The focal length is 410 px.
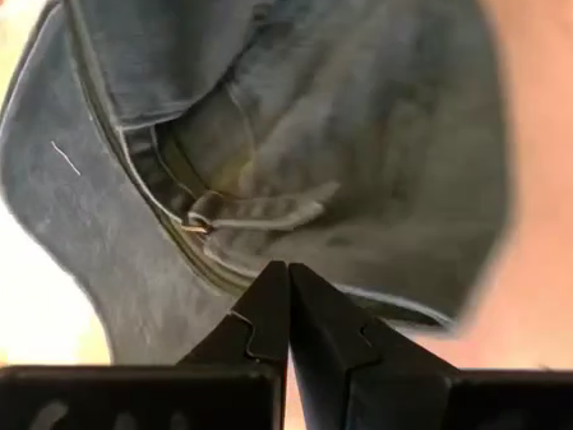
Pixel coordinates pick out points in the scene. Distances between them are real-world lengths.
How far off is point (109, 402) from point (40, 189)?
8.44 inches

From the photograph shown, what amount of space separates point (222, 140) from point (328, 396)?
14.1cm

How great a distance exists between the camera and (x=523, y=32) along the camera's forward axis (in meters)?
0.154

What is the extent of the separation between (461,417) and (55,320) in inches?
10.40

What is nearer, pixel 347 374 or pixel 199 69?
pixel 347 374

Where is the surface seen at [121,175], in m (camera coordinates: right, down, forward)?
(-0.082, -0.020, 0.200)

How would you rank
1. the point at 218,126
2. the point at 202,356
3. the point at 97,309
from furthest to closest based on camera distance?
the point at 97,309 → the point at 218,126 → the point at 202,356

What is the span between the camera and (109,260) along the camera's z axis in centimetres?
21.5

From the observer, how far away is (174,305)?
7.98 inches

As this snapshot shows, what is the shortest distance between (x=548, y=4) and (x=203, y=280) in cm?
17.4

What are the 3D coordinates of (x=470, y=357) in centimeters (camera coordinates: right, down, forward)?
(6.6, 5.1, 15.3)

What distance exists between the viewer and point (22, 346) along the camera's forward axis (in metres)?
0.255

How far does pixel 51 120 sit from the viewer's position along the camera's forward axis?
195mm

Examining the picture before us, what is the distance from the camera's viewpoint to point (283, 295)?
0.084m

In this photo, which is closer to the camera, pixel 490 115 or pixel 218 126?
pixel 490 115

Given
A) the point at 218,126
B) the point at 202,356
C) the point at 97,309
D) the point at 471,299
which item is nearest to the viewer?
the point at 202,356

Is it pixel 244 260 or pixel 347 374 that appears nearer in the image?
pixel 347 374

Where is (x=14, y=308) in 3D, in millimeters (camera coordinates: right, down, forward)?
(-181, 62, 261)

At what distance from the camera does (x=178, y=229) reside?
0.636 feet

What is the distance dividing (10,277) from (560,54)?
320mm

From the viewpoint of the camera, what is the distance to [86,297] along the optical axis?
233mm

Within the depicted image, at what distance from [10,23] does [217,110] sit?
217 mm

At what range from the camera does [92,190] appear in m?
0.207
